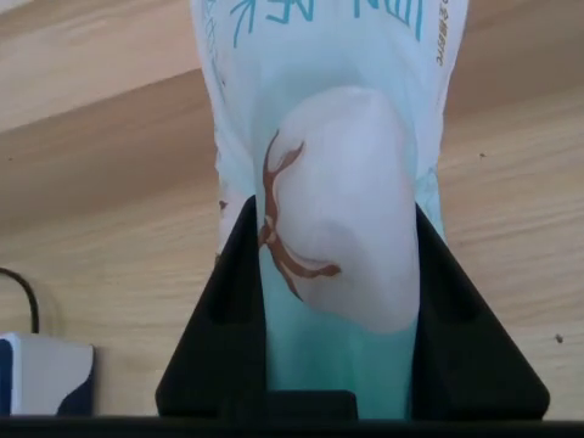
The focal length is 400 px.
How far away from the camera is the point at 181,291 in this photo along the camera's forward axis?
0.297m

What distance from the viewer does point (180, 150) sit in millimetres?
365

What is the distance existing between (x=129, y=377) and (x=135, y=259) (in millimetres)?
91

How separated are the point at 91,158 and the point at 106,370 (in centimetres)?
20.7

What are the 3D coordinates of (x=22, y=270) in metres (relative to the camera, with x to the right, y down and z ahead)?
(-0.231, 0.044, 0.342)

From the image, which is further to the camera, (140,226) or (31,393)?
(140,226)

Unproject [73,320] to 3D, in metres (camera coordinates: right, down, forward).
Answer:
(-0.167, 0.078, 0.306)

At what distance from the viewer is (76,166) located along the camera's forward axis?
38.6 centimetres

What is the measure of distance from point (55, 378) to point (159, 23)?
10.53 inches

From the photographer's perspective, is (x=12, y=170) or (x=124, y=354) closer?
(x=124, y=354)

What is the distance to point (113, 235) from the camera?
33.7 cm

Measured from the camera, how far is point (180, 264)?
308 mm

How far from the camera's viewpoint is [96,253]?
33.2cm

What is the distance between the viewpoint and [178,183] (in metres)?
0.348

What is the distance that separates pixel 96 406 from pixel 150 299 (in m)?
0.078

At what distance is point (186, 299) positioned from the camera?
29.3cm

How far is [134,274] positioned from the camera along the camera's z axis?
1.030 feet

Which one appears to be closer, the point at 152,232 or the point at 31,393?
the point at 31,393

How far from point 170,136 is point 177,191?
0.064 metres

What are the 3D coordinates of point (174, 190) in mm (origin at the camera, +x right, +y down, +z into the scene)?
(-101, -25, 345)

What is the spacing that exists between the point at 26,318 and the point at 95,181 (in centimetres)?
12.9
